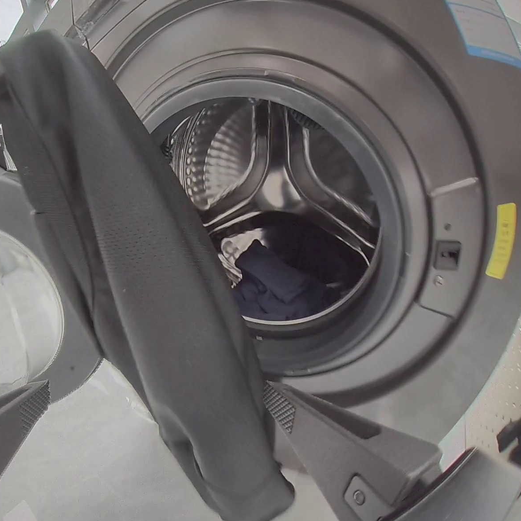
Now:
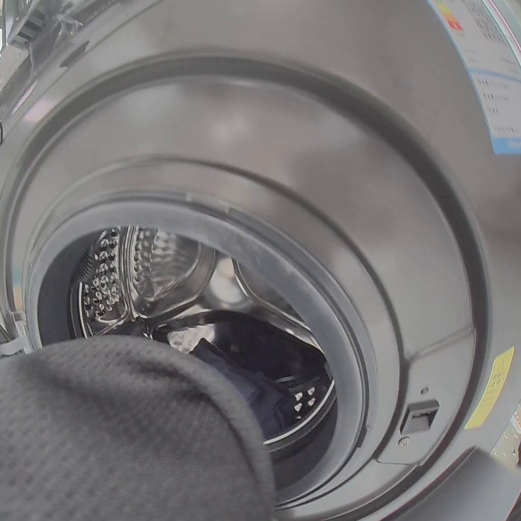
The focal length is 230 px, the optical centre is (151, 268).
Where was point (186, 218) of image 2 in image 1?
[265, 86]
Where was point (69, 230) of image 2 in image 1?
[164, 110]
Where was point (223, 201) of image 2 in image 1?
[290, 76]
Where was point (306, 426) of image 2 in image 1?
[354, 296]
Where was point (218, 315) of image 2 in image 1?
[270, 218]
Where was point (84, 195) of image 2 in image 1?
[177, 82]
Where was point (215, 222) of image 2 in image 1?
[286, 89]
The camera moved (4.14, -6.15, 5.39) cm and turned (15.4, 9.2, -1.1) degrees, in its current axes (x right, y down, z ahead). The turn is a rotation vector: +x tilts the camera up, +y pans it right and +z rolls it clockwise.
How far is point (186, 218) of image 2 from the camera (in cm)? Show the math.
Same point in image 1: (265, 86)
Lens distortion: too large to triangulate
Depth ≈ 11.3 cm
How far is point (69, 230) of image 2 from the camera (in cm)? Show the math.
Same point in image 1: (164, 110)
Lens distortion: too large to triangulate
Depth ≈ 16.1 cm
